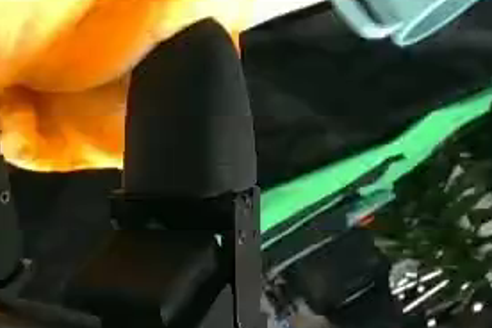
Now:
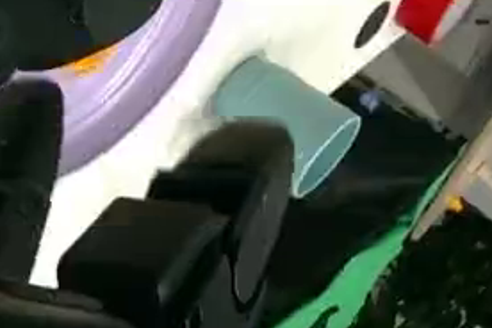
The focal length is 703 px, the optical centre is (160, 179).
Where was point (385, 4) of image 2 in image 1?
out of view
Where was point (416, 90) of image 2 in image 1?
out of view
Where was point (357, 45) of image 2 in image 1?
out of view
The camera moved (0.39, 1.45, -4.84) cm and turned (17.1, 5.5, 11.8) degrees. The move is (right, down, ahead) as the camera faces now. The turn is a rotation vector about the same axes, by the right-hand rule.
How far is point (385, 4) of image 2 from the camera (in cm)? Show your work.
In image 1: out of view, so can't triangulate
Depth ≈ 73.0 cm
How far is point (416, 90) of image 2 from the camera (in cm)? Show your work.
In image 1: out of view, so can't triangulate
Depth ≈ 224.7 cm
